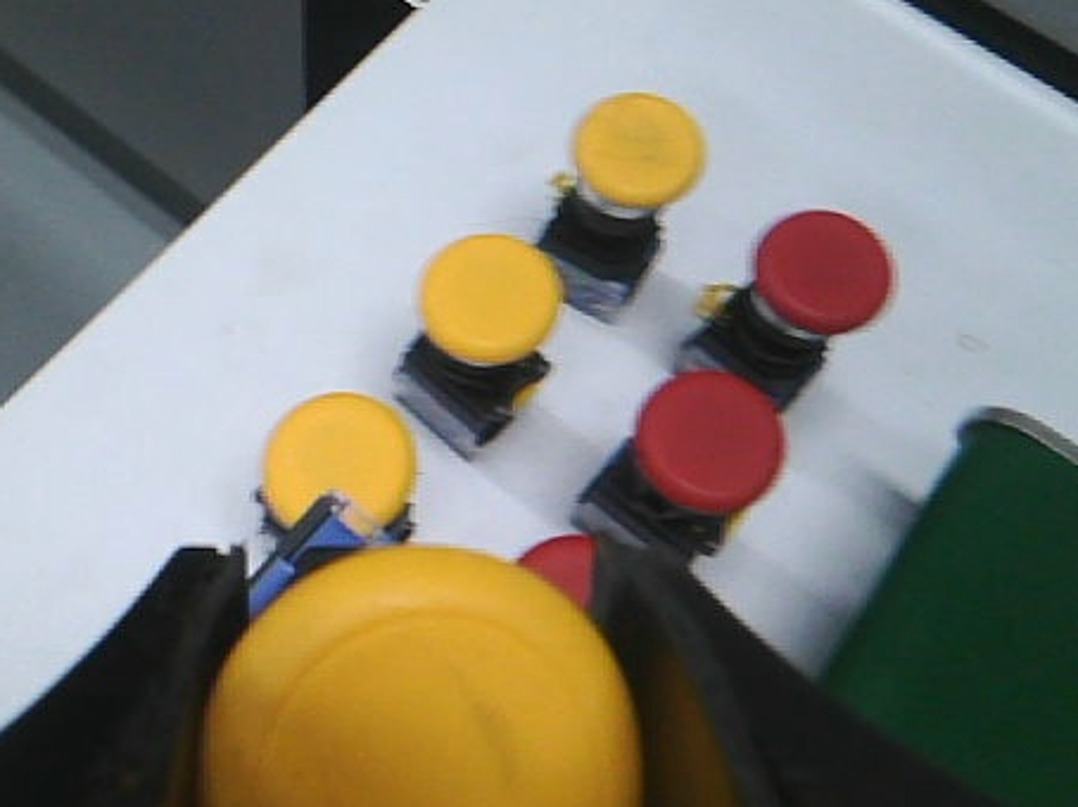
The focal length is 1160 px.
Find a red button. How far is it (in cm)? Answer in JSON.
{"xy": [825, 269], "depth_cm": 31.2}
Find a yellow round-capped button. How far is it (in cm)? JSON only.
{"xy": [492, 293], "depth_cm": 30.4}
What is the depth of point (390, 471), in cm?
28.2
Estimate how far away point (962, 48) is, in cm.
44.2
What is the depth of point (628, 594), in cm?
11.5
